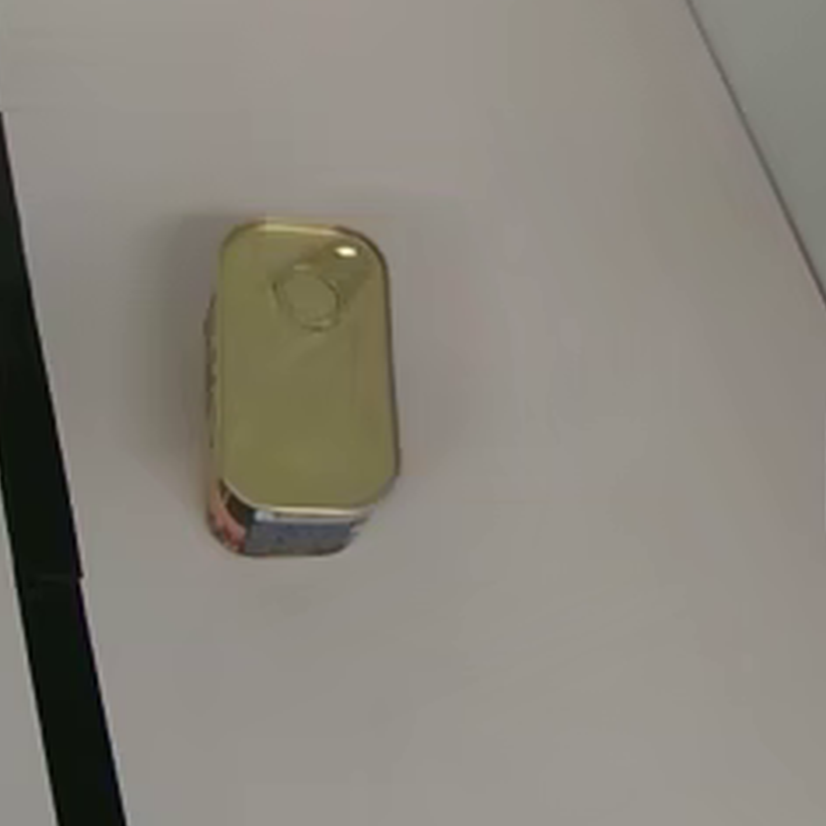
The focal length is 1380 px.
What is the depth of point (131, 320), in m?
0.470
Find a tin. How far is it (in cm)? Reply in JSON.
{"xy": [306, 383], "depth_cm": 42.5}
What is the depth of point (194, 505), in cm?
44.2
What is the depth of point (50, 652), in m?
0.408
